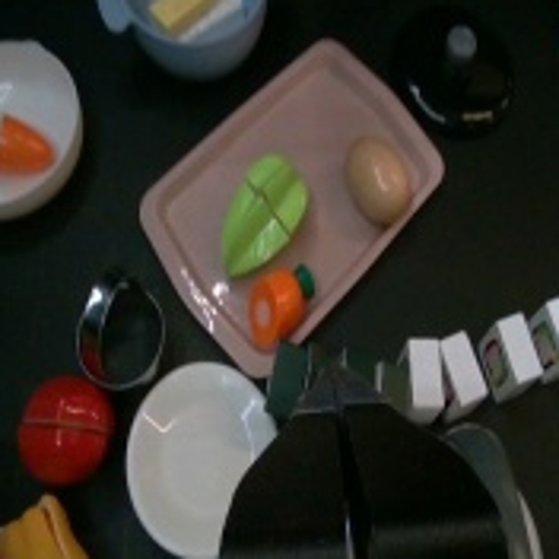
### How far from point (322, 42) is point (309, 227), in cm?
Approx. 14.4 centimetres.

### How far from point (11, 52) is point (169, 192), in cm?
Approx. 16.5 centimetres.

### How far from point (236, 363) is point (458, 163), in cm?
Approx. 23.5 centimetres.

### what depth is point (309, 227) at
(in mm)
Approx. 399 millimetres.

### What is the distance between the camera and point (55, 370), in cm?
Approx. 35.8 centimetres.

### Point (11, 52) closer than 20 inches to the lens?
Yes.

